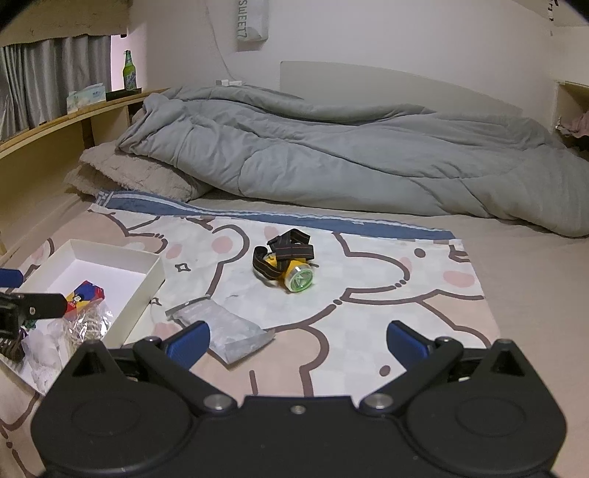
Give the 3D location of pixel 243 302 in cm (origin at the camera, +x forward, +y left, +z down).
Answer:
(41.9, 8.9, 7.1)

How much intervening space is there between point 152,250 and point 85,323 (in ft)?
0.76

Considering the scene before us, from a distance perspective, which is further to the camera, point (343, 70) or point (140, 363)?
point (343, 70)

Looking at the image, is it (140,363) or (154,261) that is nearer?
(140,363)

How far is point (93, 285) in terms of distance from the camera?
389mm

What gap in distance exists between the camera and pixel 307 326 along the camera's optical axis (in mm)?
384

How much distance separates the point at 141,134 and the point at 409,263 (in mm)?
735

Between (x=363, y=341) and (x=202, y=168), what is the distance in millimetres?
590

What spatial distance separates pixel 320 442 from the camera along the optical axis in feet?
0.15

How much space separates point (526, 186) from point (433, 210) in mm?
353

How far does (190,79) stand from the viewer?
103.6 centimetres

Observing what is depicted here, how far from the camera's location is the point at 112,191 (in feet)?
2.15

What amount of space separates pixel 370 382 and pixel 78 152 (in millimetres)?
1330

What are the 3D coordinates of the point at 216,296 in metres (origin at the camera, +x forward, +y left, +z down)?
(0.427, 0.135, 0.064)

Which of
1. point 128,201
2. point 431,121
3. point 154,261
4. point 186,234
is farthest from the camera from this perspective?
point 431,121

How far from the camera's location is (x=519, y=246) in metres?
0.56

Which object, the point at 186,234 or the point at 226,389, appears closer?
the point at 226,389

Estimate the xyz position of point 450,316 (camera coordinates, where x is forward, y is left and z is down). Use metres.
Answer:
(0.383, -0.237, 0.095)

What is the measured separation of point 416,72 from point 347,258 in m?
0.95

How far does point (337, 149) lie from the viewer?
704mm

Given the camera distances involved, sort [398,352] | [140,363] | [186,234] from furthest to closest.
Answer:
[186,234] → [398,352] → [140,363]

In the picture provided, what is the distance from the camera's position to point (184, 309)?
0.38 meters

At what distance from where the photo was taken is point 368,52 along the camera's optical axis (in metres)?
0.88
